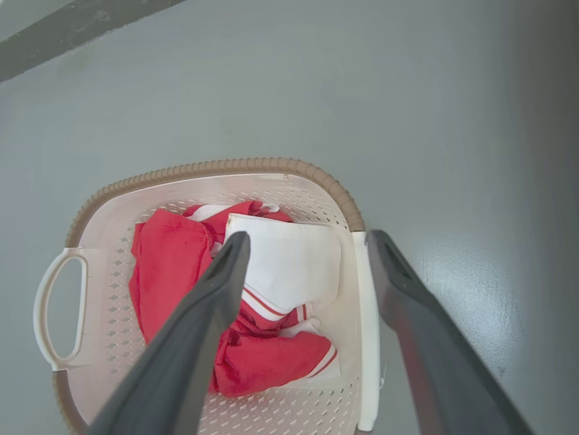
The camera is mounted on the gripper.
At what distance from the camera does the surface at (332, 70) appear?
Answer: 35.7 centimeters.
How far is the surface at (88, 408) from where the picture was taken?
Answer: 25.5 centimeters.
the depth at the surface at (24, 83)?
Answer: 66.4 centimeters.
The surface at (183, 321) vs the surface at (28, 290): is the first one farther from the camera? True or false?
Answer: False.
